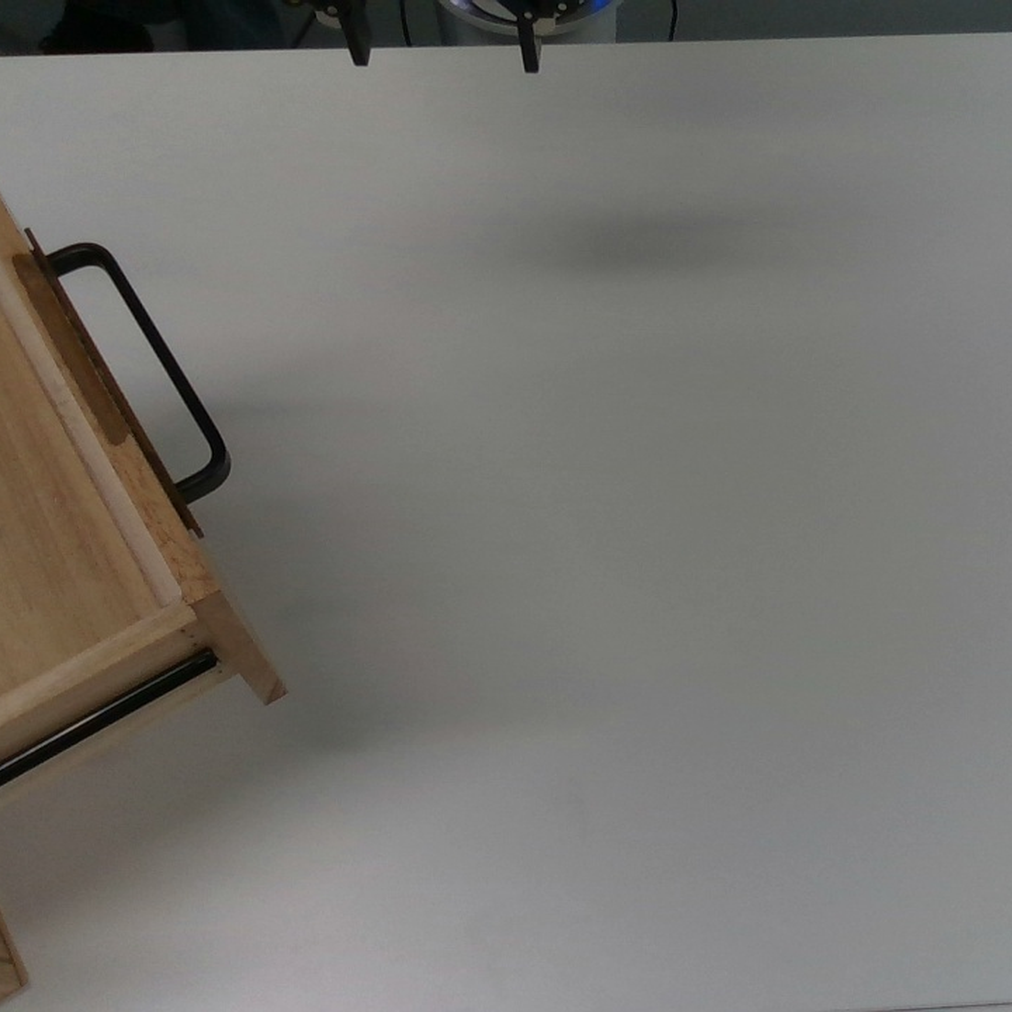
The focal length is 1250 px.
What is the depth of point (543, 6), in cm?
63.0
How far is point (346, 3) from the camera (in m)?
0.632
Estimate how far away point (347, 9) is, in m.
0.643
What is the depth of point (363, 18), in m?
0.664
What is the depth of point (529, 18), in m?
0.631
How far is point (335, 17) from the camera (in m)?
0.649
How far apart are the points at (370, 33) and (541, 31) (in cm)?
10.0
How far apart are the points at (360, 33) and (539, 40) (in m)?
0.096
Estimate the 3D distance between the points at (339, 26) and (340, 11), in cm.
1.8
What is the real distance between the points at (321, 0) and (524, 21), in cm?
10.6
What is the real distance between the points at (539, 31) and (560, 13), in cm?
2.6
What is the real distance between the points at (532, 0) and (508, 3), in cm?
1.2
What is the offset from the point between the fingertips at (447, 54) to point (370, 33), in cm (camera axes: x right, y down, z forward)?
-4.2, -1.1, 0.0
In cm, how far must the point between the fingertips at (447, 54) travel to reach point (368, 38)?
4.4
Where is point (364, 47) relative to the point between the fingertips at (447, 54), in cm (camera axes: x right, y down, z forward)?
-4.4, -0.2, -0.6
